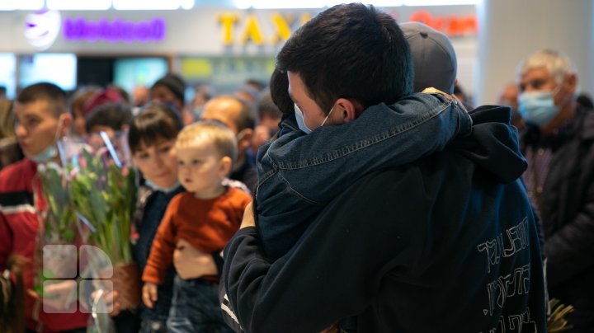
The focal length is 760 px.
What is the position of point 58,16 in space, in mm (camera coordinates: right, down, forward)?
(-4170, -2615, 13219)

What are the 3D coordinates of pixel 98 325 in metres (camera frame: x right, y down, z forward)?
(-0.70, 0.57, 2.69)

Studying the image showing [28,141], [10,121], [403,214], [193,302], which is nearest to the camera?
[403,214]

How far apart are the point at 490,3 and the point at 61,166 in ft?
17.0

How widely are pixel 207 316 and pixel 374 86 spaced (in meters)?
1.36

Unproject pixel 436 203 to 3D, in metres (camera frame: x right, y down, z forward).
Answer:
(0.25, 0.06, 1.34)

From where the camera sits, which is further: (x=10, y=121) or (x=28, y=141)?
(x=10, y=121)

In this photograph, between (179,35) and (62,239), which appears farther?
(179,35)

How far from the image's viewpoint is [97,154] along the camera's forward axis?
2834mm

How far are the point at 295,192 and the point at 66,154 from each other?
5.89 feet

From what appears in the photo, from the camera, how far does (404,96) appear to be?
1411 mm

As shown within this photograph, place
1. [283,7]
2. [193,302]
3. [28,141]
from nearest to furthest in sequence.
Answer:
[193,302] < [28,141] < [283,7]

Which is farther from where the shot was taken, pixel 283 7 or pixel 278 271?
pixel 283 7

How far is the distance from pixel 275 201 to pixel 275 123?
2.65 meters

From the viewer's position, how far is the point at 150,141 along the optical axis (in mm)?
2814

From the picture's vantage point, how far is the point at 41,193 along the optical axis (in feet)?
9.62

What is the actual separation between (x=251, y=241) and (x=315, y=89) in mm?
333

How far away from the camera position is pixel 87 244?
274 cm

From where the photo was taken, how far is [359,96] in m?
1.36

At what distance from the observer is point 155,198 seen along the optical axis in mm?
2809

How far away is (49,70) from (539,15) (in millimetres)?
9304

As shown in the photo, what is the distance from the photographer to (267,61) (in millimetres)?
12680

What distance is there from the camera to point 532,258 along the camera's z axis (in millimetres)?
1616
